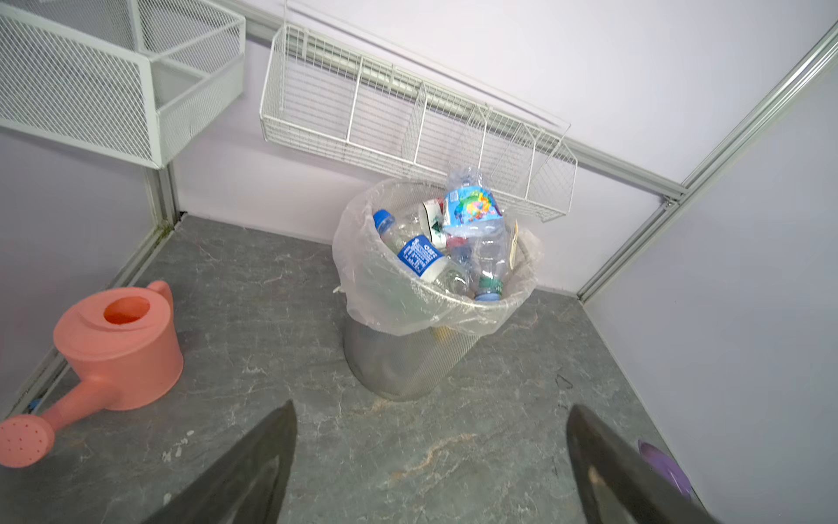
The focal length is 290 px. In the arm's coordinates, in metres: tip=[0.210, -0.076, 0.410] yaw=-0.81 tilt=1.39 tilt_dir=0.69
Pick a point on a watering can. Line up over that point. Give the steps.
Watering can: at (118, 349)
Spot straight below the gripper: below the picture
Error right in the picture ≈ -0.243 m
Error up in the picture ≈ 0.150 m
Picture right, in the arm's axes = (cos(yaw), sin(yaw)) = (cos(-0.81), sin(-0.81)) = (0.689, -0.724)
Picture up, in the arm's axes = (-sin(yaw), cos(yaw)) = (0.724, 0.689)
Move = error right × picture right + error up × picture up = -0.243 × (0.689, -0.724) + 0.150 × (0.724, 0.689) = (-0.059, 0.279) m
Goal = tip + move = (0.210, -0.076) + (-0.059, 0.279) = (0.151, 0.203) m
Distance to move = √((-0.059)² + 0.279²) = 0.285 m
Already lined up (within 0.02 m)? 0.285 ≥ 0.02, so no
